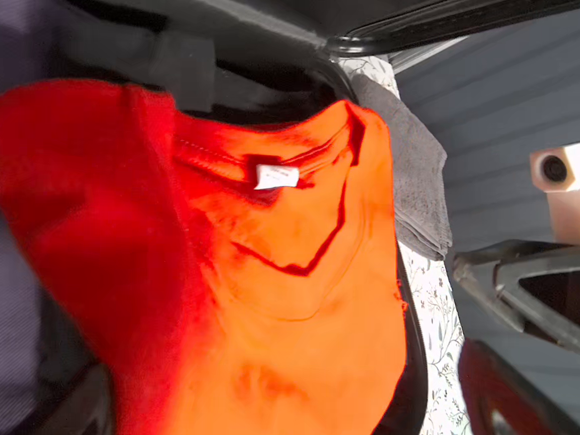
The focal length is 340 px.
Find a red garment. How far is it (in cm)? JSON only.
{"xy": [228, 289], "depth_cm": 15.4}
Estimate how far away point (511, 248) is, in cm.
26.1
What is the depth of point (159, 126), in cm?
13.9
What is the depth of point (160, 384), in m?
0.095
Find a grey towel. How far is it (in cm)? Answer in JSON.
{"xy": [419, 155], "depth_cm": 61.1}
